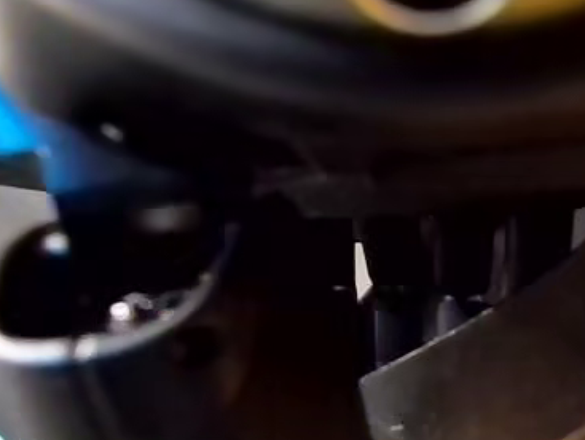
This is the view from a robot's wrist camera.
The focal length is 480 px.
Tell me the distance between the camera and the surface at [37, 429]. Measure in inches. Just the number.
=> 2.2
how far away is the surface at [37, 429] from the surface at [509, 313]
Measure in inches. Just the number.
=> 3.0
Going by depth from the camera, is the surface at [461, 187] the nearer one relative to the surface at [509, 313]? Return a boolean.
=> true
